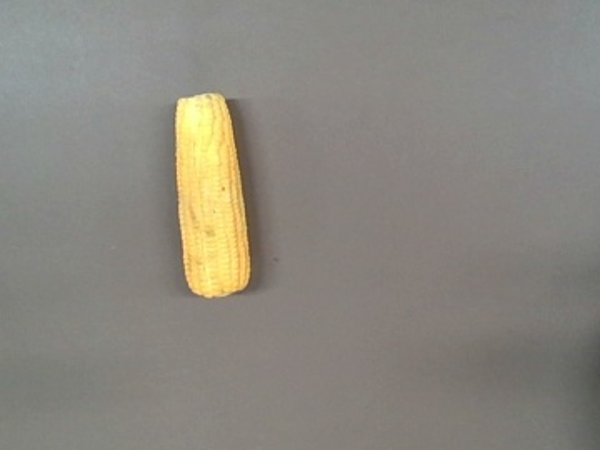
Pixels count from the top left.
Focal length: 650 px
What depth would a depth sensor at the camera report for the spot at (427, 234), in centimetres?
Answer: Looks like 51.6 centimetres.
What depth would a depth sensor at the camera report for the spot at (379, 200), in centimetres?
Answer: Looks like 51.4 centimetres.
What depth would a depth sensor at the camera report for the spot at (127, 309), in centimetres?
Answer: Looks like 53.8 centimetres.
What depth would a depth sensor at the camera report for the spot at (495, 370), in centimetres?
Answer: Looks like 53.0 centimetres.
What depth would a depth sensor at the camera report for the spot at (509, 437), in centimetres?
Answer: Looks like 53.9 centimetres.
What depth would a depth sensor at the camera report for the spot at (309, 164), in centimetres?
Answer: Looks like 51.3 centimetres.
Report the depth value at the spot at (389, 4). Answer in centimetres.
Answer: I'd estimate 49.2 centimetres.
